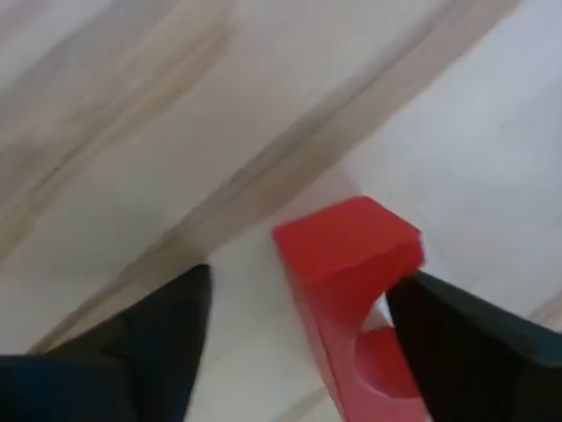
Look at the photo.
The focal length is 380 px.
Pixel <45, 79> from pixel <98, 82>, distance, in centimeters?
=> about 1.1cm
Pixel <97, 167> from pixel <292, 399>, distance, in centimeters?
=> about 10.4cm
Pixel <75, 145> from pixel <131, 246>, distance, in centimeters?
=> about 2.9cm
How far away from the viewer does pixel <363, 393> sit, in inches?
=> about 3.8in
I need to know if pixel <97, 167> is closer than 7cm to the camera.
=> no
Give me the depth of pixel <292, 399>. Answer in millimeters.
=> about 137mm
